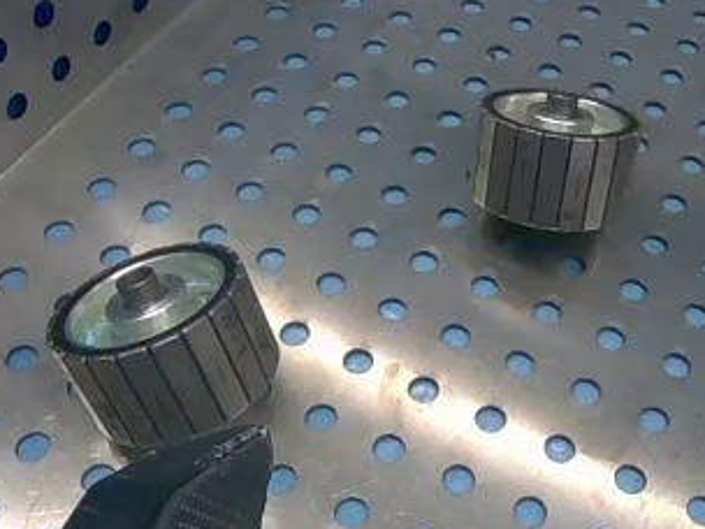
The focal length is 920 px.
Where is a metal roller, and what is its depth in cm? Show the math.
Pixel: (168, 349)
Edges: (79, 391), (257, 301)
Span in pixels = sqrt((257 - 79)^2 + (391 - 301)^2) = 199 px
Physical span: about 3.7 cm
Distance = focal length * physical span / span in pixels = 920 * 3.7 / 199 = 17.1 cm
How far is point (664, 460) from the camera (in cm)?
20.0
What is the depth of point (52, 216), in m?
0.219
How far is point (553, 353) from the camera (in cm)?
21.3
